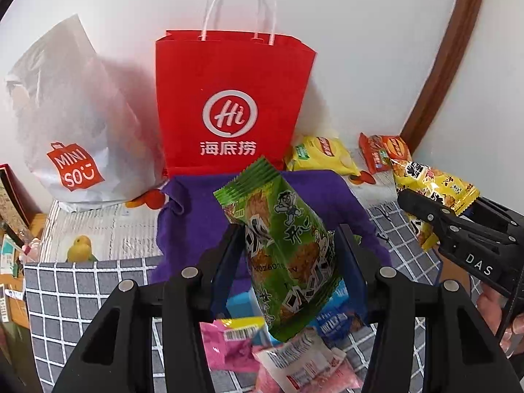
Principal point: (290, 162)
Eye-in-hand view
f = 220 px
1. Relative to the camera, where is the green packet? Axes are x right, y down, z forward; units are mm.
(1, 35, 93)
